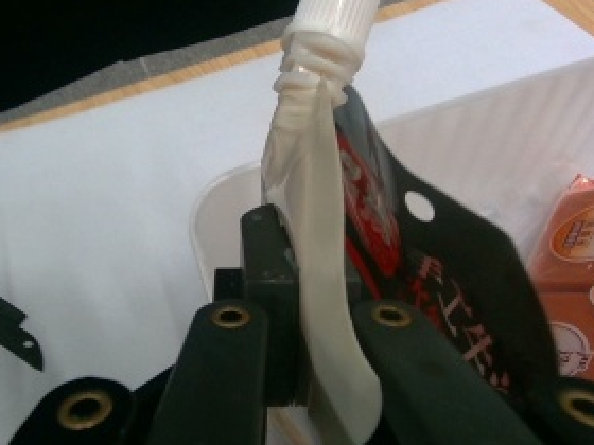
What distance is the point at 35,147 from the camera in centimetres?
31.2

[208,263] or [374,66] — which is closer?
[208,263]

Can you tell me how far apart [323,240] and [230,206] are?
0.354 feet

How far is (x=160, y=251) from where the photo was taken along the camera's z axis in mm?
264

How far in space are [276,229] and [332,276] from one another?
22mm

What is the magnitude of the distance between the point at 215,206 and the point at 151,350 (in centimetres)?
10.1

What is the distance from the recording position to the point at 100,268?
258mm

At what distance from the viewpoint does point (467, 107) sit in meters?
0.200

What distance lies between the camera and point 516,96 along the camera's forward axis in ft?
0.677

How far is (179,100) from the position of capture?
335 mm

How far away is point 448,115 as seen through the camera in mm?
200

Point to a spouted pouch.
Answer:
(312, 206)

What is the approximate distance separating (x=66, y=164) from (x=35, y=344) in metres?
0.178

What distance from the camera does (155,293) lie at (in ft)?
0.818

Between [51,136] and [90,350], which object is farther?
[51,136]

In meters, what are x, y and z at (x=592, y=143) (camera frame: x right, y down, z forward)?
(0.152, -0.041, 0.257)

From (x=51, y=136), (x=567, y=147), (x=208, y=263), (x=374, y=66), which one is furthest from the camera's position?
(x=374, y=66)

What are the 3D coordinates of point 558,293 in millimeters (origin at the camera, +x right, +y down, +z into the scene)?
(110, 30, 211)
